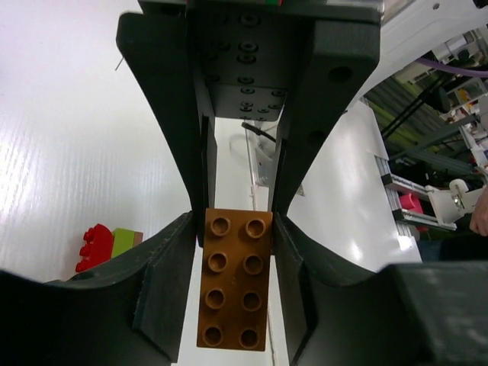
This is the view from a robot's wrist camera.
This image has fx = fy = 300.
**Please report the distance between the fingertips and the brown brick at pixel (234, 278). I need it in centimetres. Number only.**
2.8

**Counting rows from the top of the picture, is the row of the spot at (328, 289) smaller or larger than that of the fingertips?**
larger

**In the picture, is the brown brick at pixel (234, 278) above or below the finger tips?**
below

